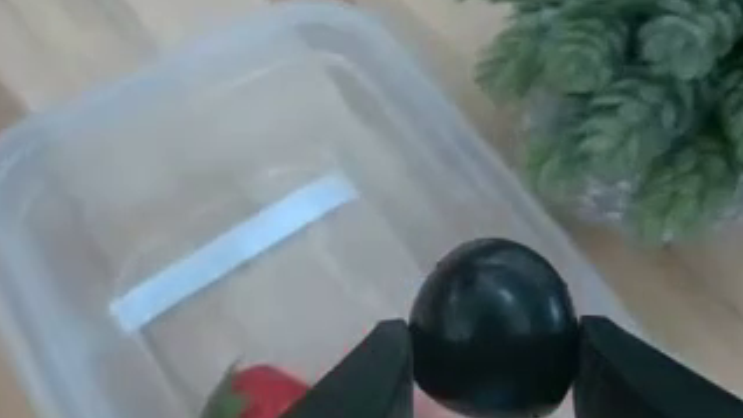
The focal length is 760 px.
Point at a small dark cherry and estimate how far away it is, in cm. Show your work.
Location: (494, 328)
Edges: (410, 330), (578, 330)
Size in the image = 578 - 410 = 168 px
Physical size ~ 2.3 cm
Depth = focal length * physical size / size in the image = 760 * 2.3 / 168 = 10.4 cm
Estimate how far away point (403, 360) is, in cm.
9.1
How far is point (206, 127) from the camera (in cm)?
26.1
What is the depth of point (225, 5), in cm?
28.5
